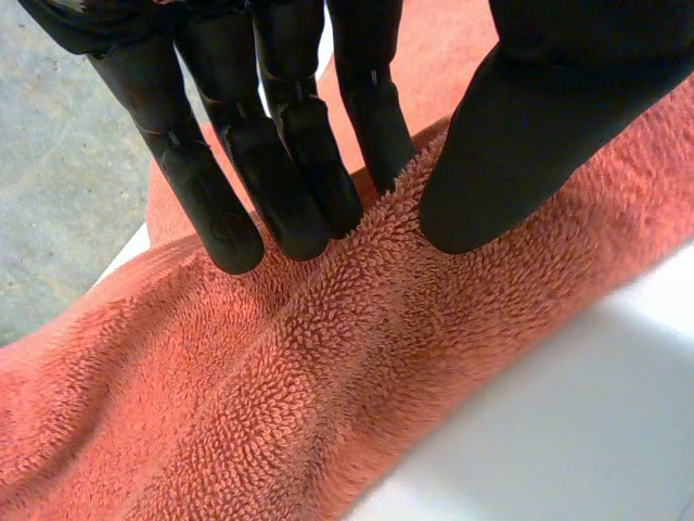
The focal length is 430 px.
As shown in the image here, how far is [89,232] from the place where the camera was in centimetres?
49.4

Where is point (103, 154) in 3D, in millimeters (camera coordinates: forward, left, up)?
(480, 278, 124)

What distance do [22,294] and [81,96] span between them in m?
0.232

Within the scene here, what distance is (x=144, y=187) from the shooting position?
51.0 centimetres

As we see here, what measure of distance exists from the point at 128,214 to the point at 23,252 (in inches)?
4.51

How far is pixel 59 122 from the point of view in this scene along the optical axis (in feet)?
1.480

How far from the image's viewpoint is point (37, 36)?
42.4 cm

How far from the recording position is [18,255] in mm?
466

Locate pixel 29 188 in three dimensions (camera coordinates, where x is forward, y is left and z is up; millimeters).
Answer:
(454, 342, 82)

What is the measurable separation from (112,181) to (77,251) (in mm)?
91

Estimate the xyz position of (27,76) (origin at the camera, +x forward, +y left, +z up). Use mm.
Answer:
(428, 325, 190)

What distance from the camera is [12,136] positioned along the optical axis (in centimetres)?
43.4

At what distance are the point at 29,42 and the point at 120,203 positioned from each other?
0.577 feet

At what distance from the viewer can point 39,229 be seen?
469 millimetres

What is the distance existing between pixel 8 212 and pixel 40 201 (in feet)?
0.104

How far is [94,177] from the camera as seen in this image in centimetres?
48.2

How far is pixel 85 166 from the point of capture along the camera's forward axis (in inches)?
18.66
